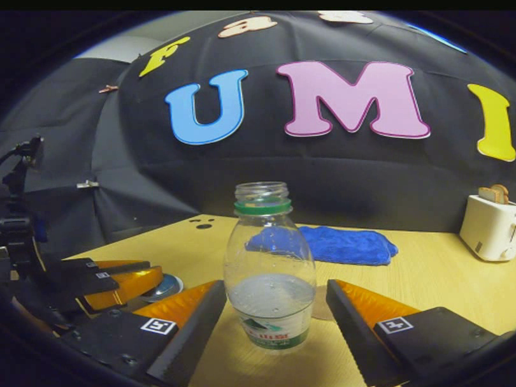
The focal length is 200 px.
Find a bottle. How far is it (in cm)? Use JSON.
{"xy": [267, 257], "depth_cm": 13.5}
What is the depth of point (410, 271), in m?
0.326
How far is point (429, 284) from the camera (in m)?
0.271
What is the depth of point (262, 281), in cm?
13.7
